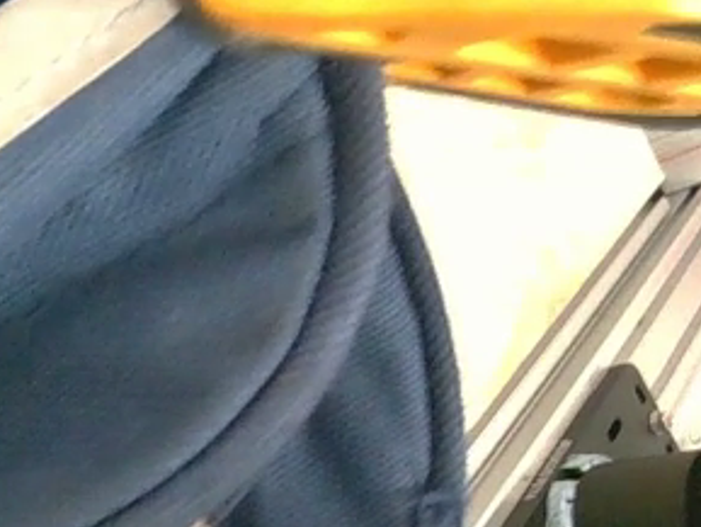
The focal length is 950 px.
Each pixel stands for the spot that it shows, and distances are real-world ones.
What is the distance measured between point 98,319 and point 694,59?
0.053m

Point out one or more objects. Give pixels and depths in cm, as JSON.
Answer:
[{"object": "navy fabric", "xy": [73, 319], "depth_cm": 8.4}]

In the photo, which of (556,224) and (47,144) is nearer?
(47,144)

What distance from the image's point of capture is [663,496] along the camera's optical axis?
1.234ft

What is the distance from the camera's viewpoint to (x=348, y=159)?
89mm

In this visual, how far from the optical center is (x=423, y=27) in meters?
0.073

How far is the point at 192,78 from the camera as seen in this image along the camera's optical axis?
8.5 cm

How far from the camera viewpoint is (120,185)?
0.278 ft

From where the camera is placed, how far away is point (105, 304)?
0.085 m

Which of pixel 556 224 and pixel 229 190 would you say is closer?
pixel 229 190

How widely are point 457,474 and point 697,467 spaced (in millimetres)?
305

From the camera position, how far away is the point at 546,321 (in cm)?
46.2

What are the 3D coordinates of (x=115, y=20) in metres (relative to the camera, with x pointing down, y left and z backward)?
(-0.020, 0.020, -0.080)

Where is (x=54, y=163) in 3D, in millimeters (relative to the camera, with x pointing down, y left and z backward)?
(-8, 25, -78)

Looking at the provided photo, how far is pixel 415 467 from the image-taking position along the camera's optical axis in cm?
10.2

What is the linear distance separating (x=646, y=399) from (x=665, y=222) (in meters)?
0.134

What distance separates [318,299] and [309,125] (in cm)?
1.7

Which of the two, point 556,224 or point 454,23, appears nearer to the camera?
point 454,23
